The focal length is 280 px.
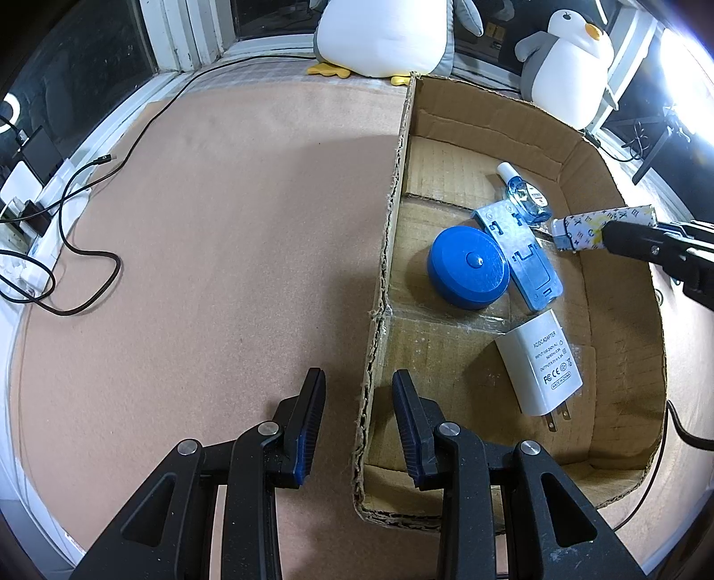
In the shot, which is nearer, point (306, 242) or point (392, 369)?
point (392, 369)

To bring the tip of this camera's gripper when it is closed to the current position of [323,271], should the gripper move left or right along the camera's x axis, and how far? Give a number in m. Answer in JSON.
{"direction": "left", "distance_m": 0.020}

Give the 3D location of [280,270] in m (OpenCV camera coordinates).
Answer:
(-0.045, -0.019, 0.153)

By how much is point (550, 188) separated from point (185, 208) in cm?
30.8

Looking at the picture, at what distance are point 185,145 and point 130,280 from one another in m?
0.149

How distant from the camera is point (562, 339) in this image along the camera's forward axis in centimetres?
11.3

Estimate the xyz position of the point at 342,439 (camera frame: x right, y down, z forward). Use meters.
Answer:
(-0.008, 0.066, 0.123)

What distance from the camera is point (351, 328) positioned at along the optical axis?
0.143 metres

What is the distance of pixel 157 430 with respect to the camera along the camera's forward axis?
0.375ft

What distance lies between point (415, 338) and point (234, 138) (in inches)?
8.98

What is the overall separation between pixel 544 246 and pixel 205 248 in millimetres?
237

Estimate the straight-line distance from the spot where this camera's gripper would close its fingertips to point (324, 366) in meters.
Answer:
0.018

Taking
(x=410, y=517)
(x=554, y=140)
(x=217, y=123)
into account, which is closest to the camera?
(x=410, y=517)

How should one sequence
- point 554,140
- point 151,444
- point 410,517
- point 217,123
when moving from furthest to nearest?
point 217,123 > point 554,140 > point 151,444 > point 410,517

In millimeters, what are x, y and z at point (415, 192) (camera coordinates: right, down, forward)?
(38, -75, 172)

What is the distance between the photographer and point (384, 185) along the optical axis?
18.0cm

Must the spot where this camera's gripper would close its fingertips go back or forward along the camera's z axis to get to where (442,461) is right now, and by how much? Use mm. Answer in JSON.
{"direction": "back", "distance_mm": 61}

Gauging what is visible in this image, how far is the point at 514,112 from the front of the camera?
0.156 meters

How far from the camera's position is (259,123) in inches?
8.14

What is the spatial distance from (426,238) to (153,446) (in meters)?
0.209

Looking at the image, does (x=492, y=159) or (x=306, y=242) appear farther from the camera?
(x=492, y=159)

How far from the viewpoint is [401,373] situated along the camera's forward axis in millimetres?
114

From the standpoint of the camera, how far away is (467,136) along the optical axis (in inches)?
7.43

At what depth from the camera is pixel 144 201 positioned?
17.1 cm

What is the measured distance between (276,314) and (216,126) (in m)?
0.219

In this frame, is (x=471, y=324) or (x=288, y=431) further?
(x=471, y=324)

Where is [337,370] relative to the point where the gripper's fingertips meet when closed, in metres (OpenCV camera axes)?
(-0.010, -0.001, 0.004)
